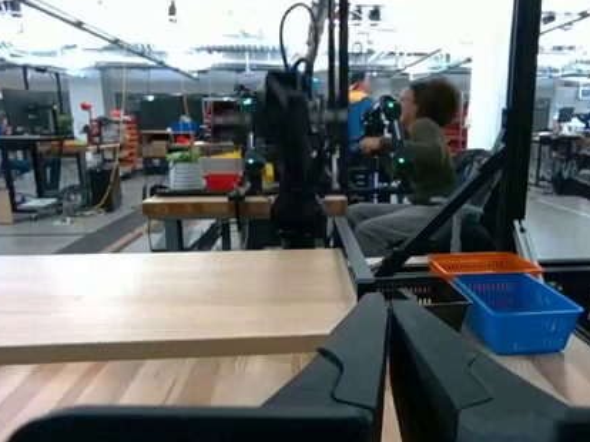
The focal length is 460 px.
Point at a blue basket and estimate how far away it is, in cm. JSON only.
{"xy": [520, 317], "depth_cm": 52.8}
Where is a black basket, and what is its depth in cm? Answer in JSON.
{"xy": [425, 288], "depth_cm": 67.9}
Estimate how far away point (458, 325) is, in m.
0.579
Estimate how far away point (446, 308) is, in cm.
56.9
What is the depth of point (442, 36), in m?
4.279
